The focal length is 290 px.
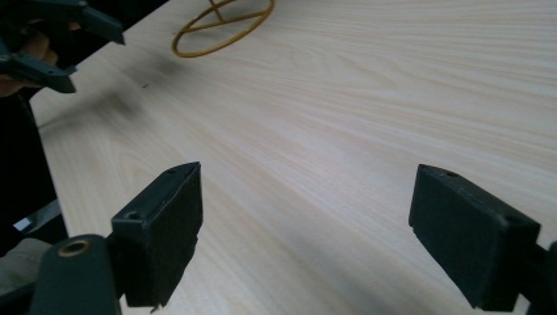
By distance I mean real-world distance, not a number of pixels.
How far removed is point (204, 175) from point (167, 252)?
0.479ft

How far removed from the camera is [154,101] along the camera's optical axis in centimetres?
32.6

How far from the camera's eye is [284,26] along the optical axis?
12.74 inches

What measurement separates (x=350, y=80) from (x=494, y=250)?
0.176m

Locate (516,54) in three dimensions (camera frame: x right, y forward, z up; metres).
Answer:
(0.150, 0.178, 0.065)

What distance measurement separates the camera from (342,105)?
0.675 feet

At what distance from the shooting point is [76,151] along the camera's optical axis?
0.318m

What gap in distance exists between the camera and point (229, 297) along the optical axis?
5.78 inches

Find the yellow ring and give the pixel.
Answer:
(221, 30)

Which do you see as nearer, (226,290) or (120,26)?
(226,290)

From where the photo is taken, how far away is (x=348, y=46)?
0.252 m

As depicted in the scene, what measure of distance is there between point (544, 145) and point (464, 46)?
95 millimetres

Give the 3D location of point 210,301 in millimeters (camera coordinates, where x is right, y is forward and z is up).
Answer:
(-35, 149, -76)

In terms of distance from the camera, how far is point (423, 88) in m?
0.188

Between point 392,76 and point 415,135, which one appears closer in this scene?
point 415,135

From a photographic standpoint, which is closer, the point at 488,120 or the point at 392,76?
the point at 488,120

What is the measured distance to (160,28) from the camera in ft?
1.658

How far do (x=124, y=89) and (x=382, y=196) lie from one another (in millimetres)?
367
